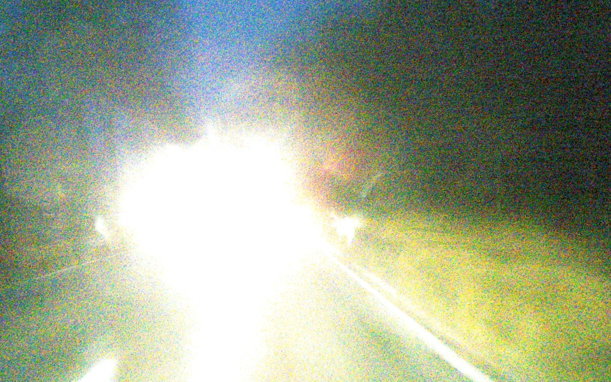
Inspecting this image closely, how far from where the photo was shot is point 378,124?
41.6 meters

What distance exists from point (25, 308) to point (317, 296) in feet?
15.7

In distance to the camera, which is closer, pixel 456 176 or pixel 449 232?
pixel 449 232

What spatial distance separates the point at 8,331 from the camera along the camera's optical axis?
877 centimetres

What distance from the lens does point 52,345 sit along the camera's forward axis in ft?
25.7

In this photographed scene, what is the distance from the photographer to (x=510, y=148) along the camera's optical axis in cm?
2110

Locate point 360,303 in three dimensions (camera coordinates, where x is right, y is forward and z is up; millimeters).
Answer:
(900, 11424, -1747)

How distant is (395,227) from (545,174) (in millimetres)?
9656

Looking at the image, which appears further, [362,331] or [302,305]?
[302,305]

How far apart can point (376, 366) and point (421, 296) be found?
13.5 ft

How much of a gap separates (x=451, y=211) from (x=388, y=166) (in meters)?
10.6

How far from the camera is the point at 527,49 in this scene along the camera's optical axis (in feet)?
87.5

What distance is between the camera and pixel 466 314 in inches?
353

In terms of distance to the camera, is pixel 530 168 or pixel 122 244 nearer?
pixel 530 168

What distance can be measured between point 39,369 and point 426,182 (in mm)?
30288

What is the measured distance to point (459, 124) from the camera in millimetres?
26221

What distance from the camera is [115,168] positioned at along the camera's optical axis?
47114 millimetres

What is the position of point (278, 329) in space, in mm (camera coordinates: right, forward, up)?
(-350, 8895, -1680)

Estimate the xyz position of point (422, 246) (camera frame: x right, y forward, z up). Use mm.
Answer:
(3475, 21009, -1570)

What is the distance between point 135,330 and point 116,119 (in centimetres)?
4029

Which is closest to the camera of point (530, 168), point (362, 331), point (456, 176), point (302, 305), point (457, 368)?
point (457, 368)

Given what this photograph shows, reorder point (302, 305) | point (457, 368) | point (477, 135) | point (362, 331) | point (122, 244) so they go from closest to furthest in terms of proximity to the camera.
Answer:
point (457, 368) → point (362, 331) → point (302, 305) → point (477, 135) → point (122, 244)

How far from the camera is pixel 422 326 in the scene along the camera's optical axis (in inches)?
371
